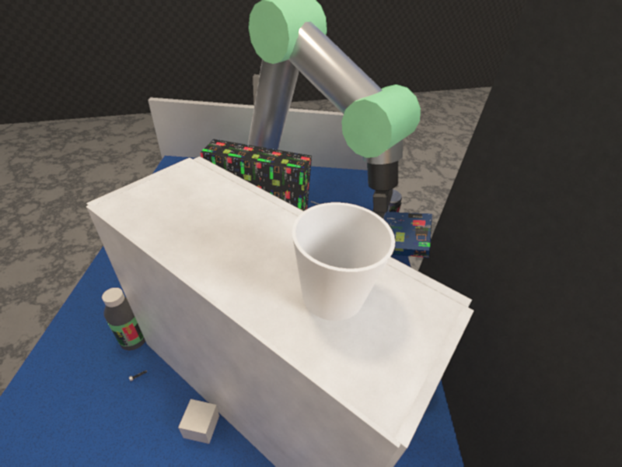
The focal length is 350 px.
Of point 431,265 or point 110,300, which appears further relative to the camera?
point 431,265

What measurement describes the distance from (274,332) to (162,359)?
418 millimetres

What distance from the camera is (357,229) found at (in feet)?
1.150

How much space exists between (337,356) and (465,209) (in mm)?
977

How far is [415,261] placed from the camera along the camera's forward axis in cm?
208.5

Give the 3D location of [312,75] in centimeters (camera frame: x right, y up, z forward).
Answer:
(0.4, 29.7, 65.4)

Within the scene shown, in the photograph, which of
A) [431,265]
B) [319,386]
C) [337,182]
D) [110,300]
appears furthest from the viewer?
[431,265]

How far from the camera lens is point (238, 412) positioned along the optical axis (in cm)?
50.1

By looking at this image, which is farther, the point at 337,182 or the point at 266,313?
the point at 337,182

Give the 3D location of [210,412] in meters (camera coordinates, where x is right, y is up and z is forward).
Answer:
(-0.155, -0.276, 0.538)

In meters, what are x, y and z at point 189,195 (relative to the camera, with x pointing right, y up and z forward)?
(-0.167, 0.052, 0.478)

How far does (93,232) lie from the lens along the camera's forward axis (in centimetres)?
207.5

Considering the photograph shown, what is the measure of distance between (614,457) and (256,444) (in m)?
0.580

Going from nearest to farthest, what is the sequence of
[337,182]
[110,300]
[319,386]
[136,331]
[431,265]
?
[319,386]
[110,300]
[136,331]
[337,182]
[431,265]

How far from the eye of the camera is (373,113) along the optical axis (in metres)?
0.594

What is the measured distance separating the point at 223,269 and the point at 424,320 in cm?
21.8

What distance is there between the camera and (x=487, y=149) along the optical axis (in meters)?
1.027

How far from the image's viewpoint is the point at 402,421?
0.276m

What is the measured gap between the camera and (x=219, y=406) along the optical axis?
555 mm

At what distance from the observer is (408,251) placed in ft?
2.432

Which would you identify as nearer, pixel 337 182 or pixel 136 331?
pixel 136 331

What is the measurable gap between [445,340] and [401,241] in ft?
1.382

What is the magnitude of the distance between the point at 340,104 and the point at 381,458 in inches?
21.93
